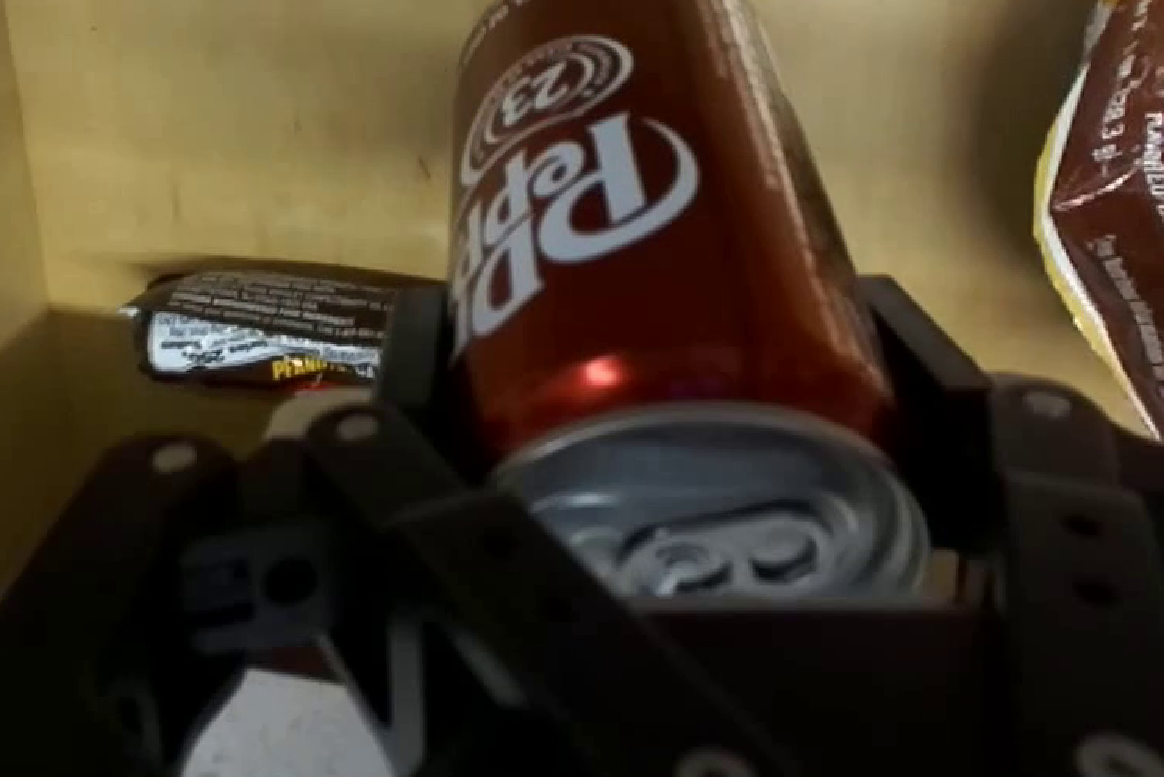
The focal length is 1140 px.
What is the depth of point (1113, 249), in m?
0.223
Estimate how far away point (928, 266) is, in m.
0.269
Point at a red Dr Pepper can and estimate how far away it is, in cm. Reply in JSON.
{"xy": [667, 372], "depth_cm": 12.4}
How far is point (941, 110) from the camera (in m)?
0.247
